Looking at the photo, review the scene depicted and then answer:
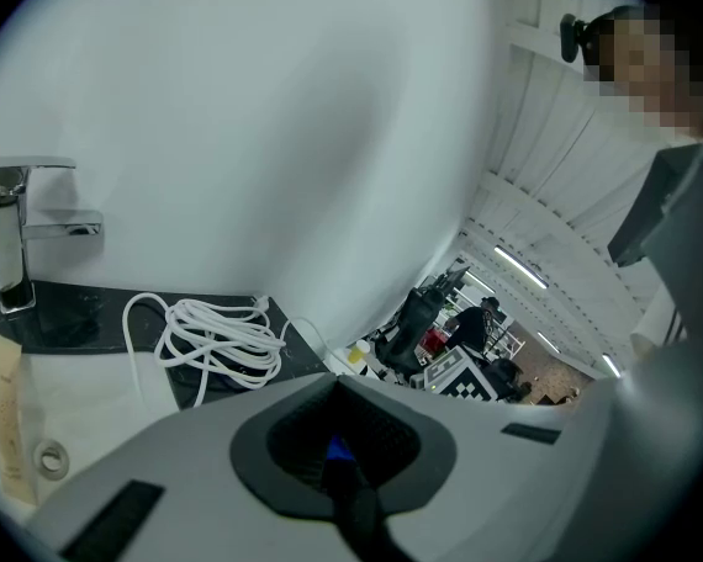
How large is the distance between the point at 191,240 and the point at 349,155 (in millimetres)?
620

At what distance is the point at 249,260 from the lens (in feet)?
1.994

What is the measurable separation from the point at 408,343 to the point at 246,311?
6.921 ft

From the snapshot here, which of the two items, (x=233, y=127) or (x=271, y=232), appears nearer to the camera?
(x=233, y=127)

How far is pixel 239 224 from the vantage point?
0.505m

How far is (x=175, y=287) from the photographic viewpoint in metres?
0.438

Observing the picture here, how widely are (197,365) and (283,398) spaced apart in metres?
0.389

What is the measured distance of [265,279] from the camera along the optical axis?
711mm

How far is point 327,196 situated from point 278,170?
242 millimetres

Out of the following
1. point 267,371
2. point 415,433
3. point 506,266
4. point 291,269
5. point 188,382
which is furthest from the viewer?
point 506,266

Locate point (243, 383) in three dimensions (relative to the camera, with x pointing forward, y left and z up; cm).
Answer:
(36.5, 25.2, -24.4)

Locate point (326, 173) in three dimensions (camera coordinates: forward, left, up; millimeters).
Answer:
(623, 89, 396)

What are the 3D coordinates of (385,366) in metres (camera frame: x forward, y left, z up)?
(2.378, -0.468, -1.161)

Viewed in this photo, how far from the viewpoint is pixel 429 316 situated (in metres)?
2.096

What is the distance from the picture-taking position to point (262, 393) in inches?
3.02

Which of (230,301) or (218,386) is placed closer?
(218,386)

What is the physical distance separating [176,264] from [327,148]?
23.73 inches

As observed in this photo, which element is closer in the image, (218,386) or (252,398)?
(252,398)

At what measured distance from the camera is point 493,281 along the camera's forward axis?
491.7cm

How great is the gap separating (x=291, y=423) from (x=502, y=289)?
6.571m

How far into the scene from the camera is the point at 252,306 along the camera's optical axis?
0.649 meters

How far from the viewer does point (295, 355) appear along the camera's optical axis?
609 mm

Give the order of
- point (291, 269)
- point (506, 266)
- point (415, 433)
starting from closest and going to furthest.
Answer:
point (415, 433) < point (291, 269) < point (506, 266)
